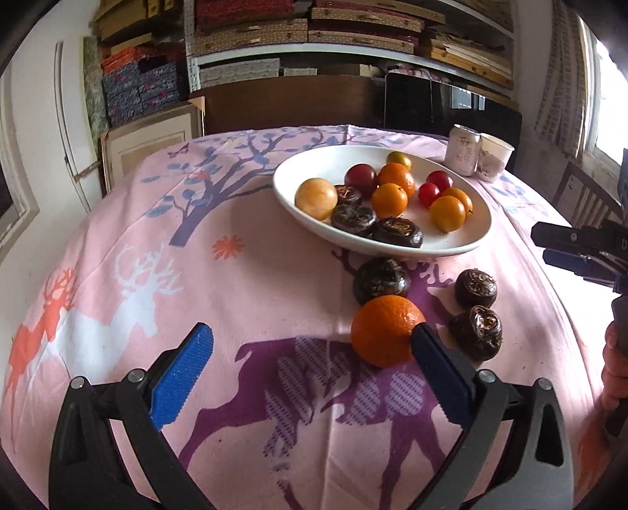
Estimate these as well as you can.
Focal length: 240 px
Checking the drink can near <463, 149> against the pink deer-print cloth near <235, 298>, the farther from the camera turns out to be the drink can.
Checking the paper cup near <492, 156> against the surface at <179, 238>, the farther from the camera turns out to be the paper cup near <492, 156>.
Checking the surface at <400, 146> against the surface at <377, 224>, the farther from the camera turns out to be the surface at <400, 146>.
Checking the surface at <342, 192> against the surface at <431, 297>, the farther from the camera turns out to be the surface at <342, 192>.
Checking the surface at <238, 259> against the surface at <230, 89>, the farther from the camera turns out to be the surface at <230, 89>.
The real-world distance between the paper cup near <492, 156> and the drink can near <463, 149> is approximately 2.4 inches.
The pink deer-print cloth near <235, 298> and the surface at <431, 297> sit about 6.1 inches from each other.
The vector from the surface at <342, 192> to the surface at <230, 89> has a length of 42.0 inches.
